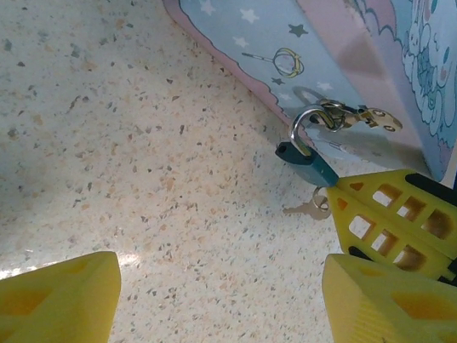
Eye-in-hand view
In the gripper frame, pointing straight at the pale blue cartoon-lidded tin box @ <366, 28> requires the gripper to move up.
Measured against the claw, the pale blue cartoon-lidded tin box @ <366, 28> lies right.
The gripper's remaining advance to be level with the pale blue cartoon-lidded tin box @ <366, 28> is 0.029 meters.
